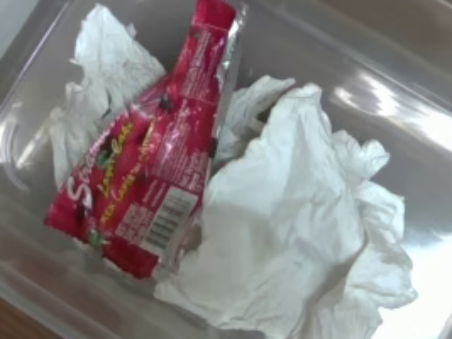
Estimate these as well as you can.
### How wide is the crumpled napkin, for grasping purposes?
10.3 cm

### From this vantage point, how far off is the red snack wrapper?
26.7 cm

